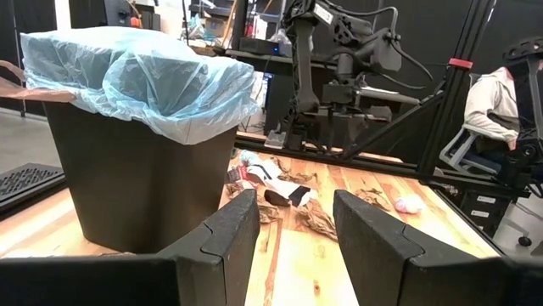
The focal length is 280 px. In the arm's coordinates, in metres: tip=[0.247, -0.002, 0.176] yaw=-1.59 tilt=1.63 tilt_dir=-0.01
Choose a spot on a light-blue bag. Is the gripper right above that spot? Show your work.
Light-blue bag: pixel (137, 76)
Going straight down, the gripper lands: below the image
Offset right in the image: about -0.130 m
Offset up in the image: about 0.139 m
Image right, in the arm's axes = (cos(yaw), sin(yaw)) = (cos(-1.59), sin(-1.59)) = (-0.019, -1.000)
Image up, in the arm's axes = (-sin(yaw), cos(yaw)) = (1.000, -0.019)
Move = offset right * image right + offset up * image up = -0.130 * (-0.019, -1.000) + 0.139 * (1.000, -0.019) = (0.141, 0.127) m
Goal = tip + move = (0.247, -0.002) + (0.141, 0.127) = (0.388, 0.125) m
Length of the move = sqrt(0.141^2 + 0.127^2) = 0.190 m
Lined up (within 0.02 m)? 0.190 >= 0.02, so no
